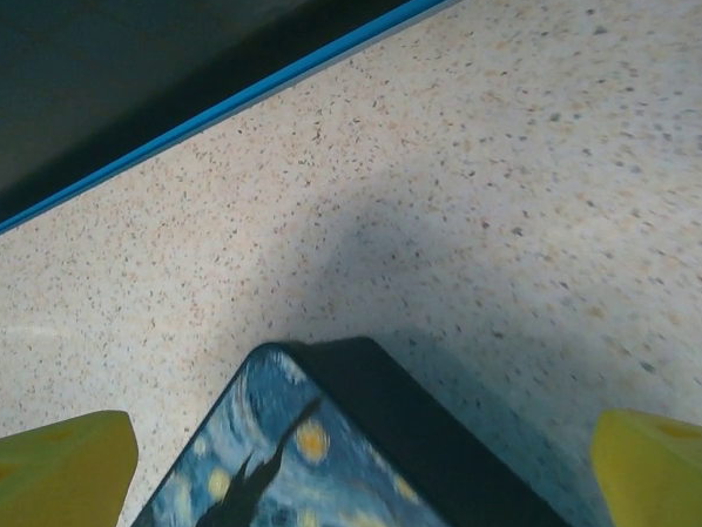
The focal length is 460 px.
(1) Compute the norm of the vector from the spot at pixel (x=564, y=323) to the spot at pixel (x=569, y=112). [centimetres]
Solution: About 9.1 cm, straight-line.
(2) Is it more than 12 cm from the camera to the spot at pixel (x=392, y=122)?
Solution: yep
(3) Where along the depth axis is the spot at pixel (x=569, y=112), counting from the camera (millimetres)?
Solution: 196 mm, roughly.
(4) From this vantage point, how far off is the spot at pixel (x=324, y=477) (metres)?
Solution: 0.153 m, roughly.
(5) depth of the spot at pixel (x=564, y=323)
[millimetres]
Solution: Roughly 192 mm.
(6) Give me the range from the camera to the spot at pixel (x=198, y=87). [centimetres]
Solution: Looks like 28.8 cm.
